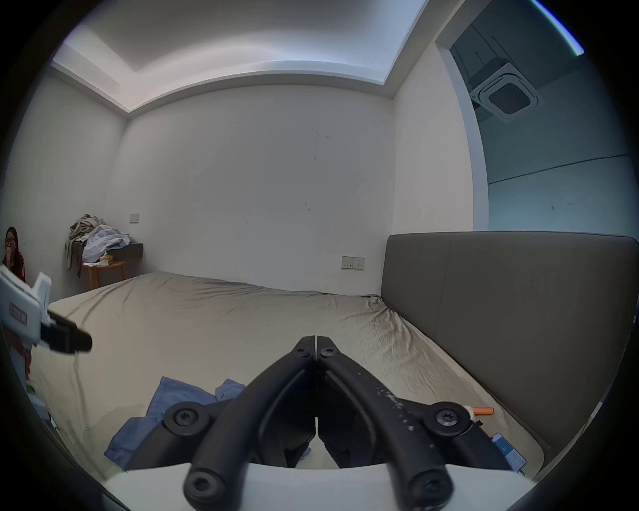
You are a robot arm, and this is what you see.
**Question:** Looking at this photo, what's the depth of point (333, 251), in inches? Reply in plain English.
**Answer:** The distance between the lens and point (333, 251) is 55.1 in.

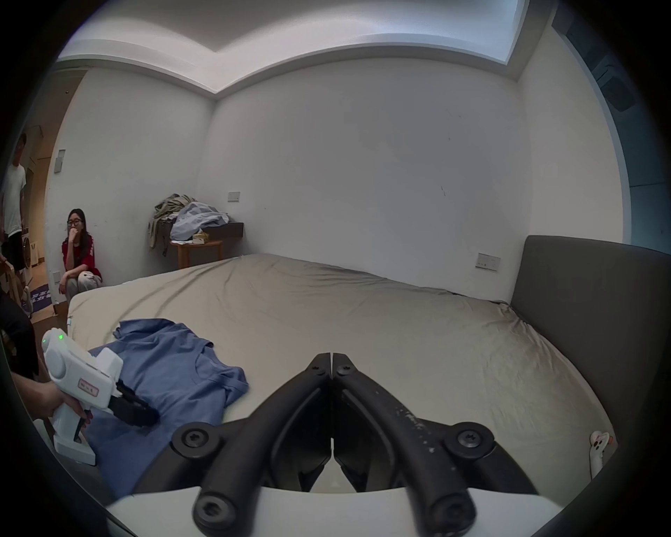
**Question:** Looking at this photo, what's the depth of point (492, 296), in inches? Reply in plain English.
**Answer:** The distance between the lens and point (492, 296) is 41.7 in.

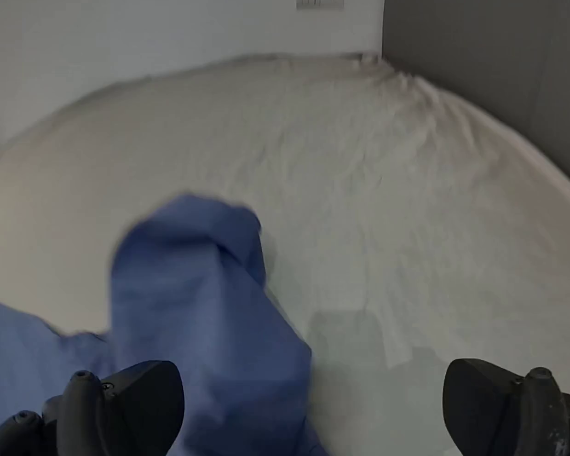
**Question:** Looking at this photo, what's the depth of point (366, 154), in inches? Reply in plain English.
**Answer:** The distance between the lens and point (366, 154) is 11.7 in.

